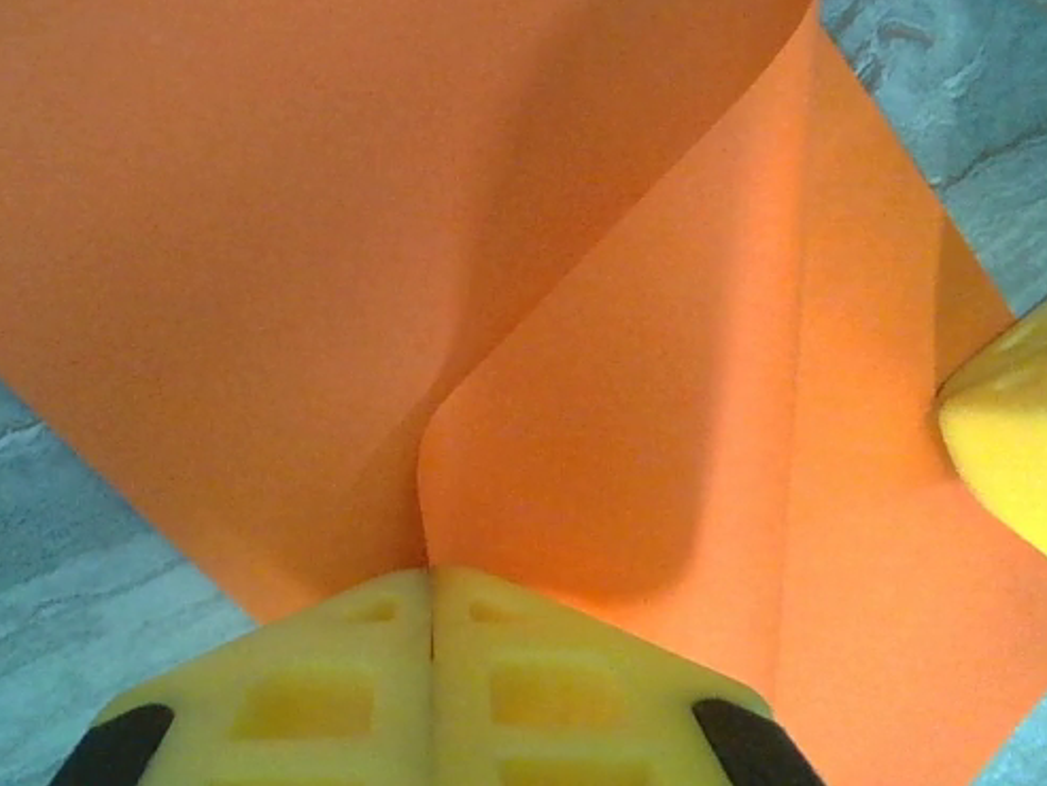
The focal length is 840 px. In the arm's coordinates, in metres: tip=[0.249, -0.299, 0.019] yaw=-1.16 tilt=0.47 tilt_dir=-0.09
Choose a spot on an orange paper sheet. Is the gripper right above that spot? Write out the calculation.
Orange paper sheet: pixel (340, 143)
Spot straight below the gripper: (417, 601)
Offset right in the picture ~ -0.009 m
Offset up in the picture ~ 0.053 m
Picture right, in the arm's axes = (cos(yaw), sin(yaw)) = (cos(-1.16), sin(-1.16)) = (0.399, -0.917)
Picture up, in the arm's axes = (-sin(yaw), cos(yaw)) = (0.917, 0.399)
Move = offset right * picture right + offset up * picture up = -0.009 * (0.399, -0.917) + 0.053 * (0.917, 0.399) = (0.045, 0.029) m
New position = tip + move = (0.249, -0.299) + (0.045, 0.029) = (0.294, -0.270) m
Length of the move = sqrt(0.045**2 + 0.029**2) = 0.054 m
Lined up (within 0.02 m)? 0.054 >= 0.02, so no
